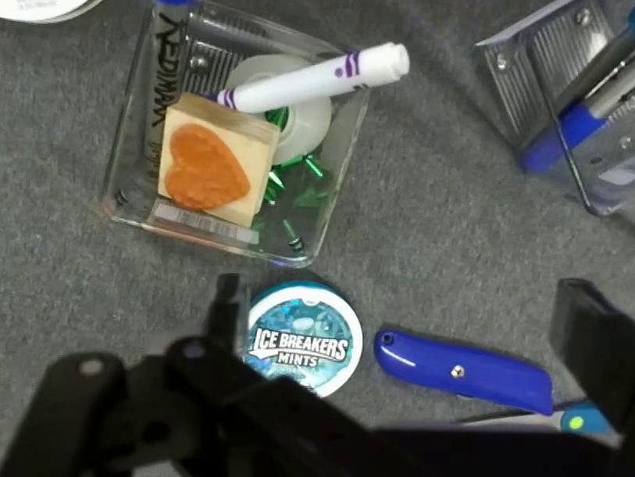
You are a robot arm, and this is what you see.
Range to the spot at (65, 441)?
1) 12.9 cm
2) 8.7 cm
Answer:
2
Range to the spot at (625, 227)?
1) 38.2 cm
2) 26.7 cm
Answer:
1
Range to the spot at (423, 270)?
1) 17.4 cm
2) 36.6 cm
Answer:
2
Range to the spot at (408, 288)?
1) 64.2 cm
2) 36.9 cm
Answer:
2
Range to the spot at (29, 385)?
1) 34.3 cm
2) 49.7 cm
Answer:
1
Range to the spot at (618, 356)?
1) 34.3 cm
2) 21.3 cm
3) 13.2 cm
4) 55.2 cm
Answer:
3
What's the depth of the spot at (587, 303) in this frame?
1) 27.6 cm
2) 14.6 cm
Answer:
2
